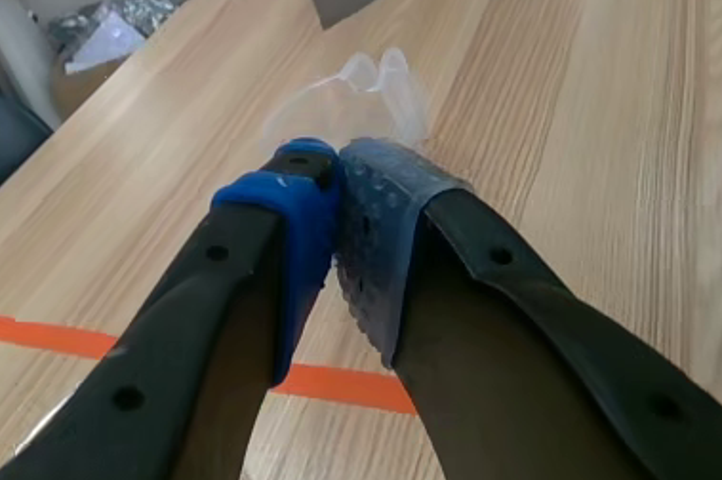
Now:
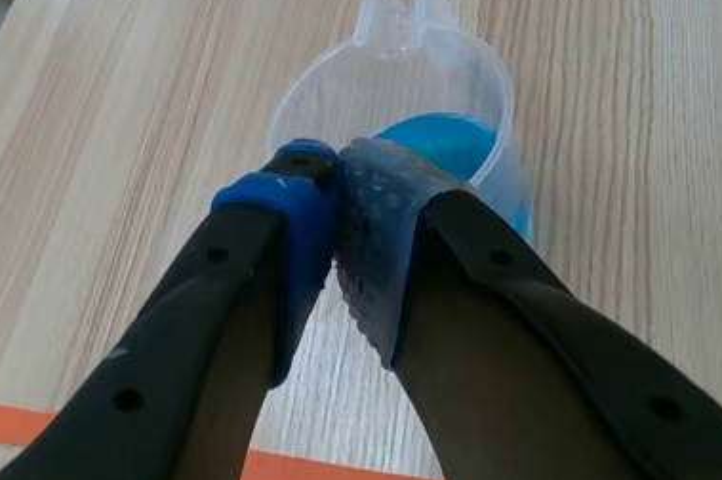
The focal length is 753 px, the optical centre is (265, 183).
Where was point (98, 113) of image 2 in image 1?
[151, 151]
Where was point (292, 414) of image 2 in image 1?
hidden
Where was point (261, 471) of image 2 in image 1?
hidden
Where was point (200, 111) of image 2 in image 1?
[228, 154]
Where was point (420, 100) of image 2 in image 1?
[378, 131]
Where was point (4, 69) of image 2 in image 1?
[86, 121]
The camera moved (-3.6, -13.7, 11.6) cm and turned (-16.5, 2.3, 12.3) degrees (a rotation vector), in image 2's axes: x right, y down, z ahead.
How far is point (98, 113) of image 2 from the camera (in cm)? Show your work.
Same point in image 1: (151, 151)
Lens distortion: small
Corrected for the turn = (151, 151) rotated by (16.5, -2.3, -12.3) degrees = (85, -44)
Shift in y = -44 - 113 = -157 px
Pixels from centre = -44 - 183 = -227 px
Depth = (focal length × move down - pixels from centre × move ahead) / shift = (753 × (-13.7) - (-227) × 11.6) / (-157) = (-10316.1 - (-2633.2)) / (-157) = -7682.9 / (-157) = 48.9 cm
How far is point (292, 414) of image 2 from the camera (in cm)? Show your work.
Same point in image 1: hidden, so can't triangulate
Estimated depth ≈ 32.1 cm
